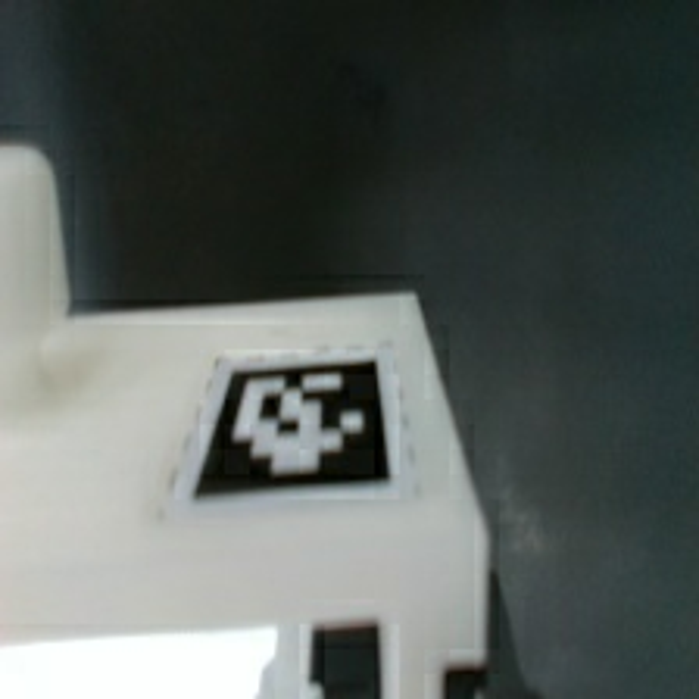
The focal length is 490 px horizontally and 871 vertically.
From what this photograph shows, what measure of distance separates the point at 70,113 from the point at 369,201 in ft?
0.249

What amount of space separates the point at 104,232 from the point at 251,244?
1.49 inches

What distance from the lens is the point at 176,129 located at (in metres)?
0.125

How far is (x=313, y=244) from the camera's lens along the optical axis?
0.131 metres

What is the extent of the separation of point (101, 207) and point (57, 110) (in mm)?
16

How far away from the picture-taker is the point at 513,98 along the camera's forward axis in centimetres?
12.5

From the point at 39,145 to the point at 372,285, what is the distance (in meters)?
0.087

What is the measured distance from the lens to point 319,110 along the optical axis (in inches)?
4.91

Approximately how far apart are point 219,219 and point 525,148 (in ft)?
0.263

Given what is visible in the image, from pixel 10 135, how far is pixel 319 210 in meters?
0.078

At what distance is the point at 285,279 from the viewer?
132 mm

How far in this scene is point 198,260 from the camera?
0.430 feet

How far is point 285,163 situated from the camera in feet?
0.417

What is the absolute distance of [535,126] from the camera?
0.415 feet

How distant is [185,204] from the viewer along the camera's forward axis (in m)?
0.128

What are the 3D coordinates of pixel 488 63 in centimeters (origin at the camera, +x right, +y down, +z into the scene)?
(3.3, -3.9, 12.4)

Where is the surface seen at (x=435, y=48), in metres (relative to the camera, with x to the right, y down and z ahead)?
(0.020, -0.041, 0.123)

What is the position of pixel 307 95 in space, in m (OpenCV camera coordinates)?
(-0.012, -0.035, 0.124)
